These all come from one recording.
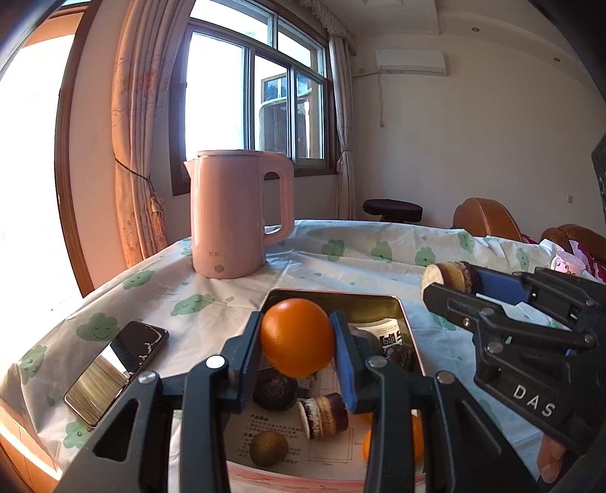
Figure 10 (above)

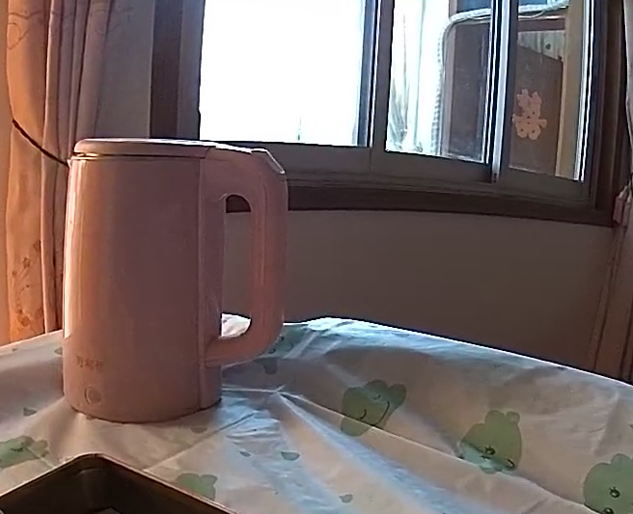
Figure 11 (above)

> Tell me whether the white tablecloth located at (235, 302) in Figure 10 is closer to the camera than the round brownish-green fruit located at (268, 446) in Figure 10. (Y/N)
N
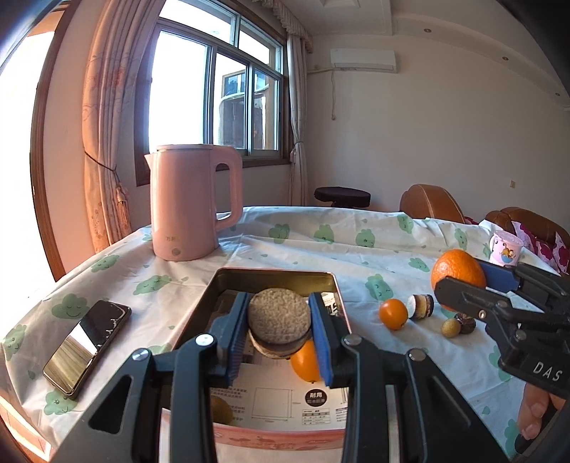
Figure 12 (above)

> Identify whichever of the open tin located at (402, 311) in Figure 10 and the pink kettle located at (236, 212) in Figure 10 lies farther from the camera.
the pink kettle
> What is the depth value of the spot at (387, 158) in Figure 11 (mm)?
about 1576mm
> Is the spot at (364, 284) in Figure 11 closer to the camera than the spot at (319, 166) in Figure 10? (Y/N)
Y
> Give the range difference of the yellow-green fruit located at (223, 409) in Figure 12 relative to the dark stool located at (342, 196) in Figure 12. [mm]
about -1882mm
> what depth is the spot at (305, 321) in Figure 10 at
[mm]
about 98mm
